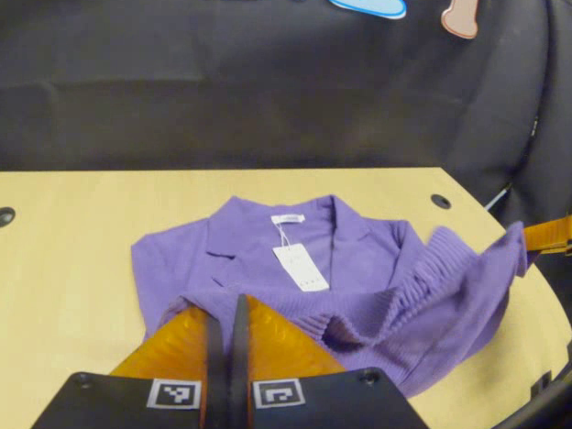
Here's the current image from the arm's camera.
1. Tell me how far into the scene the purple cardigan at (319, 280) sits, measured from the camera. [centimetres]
Seen from the camera, the purple cardigan at (319, 280) lies at a depth of 40.2 centimetres.
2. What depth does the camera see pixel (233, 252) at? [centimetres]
The distance from the camera to pixel (233, 252) is 39.6 centimetres.
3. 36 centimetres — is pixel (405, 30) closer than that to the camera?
no
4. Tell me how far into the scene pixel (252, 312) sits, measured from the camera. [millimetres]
Pixel (252, 312) is at a depth of 132 millimetres.
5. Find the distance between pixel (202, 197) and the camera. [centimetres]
The z-distance from the camera to pixel (202, 197) is 49.0 centimetres.
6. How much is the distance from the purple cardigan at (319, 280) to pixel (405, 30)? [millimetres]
A straight line from the purple cardigan at (319, 280) to pixel (405, 30) would be 576 millimetres long.
